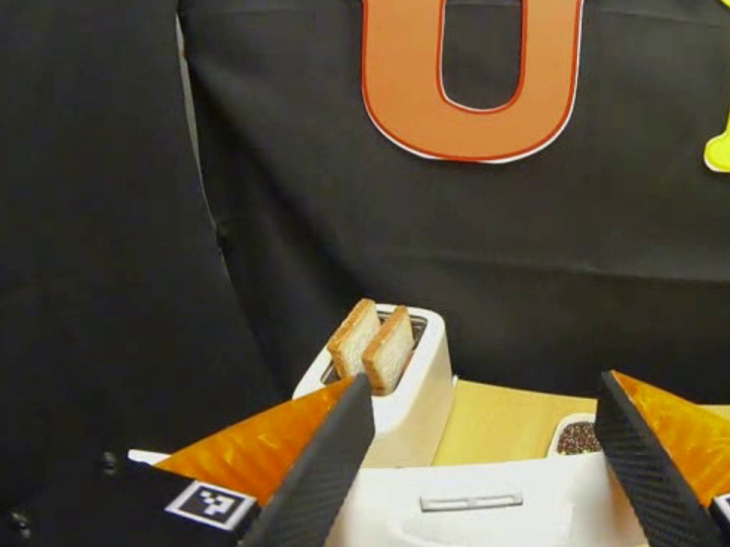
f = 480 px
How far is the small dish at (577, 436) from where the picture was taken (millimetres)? 488
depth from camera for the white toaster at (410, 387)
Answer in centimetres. 43.0
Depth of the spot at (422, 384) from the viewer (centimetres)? 43.7
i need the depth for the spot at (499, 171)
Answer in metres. 0.553
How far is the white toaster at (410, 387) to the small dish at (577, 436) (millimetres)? 229
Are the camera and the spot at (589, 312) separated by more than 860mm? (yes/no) No.
